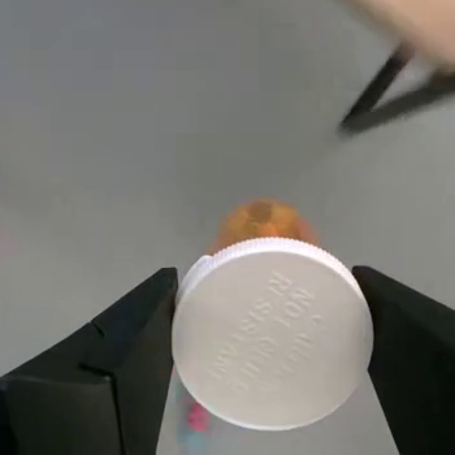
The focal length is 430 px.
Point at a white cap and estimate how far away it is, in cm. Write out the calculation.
Position in the image: (273, 329)
Edges: (173, 334), (372, 334)
Size in pixels = 372 - 173 = 199 px
True size ≈ 4.1 cm
Depth = focal length × true size / size in pixels = 430 × 4.1 / 199 = 8.9 cm
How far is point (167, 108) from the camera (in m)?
0.28
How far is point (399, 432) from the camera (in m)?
0.09
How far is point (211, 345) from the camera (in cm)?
8.8
